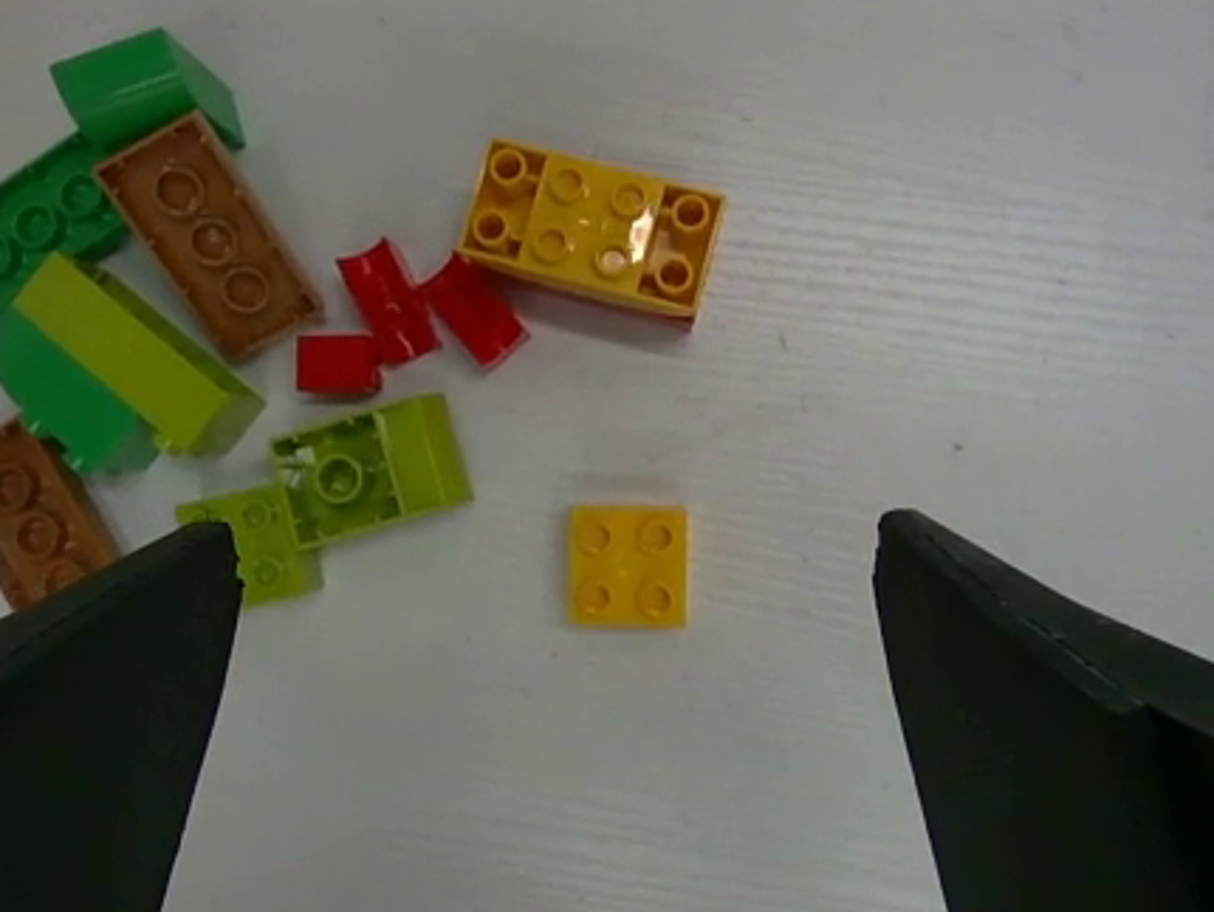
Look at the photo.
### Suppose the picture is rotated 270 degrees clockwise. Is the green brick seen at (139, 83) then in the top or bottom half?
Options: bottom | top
bottom

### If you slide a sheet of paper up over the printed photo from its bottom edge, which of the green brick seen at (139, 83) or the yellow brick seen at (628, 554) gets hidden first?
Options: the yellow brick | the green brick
the yellow brick

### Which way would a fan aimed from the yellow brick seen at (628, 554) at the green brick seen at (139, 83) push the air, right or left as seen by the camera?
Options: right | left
left

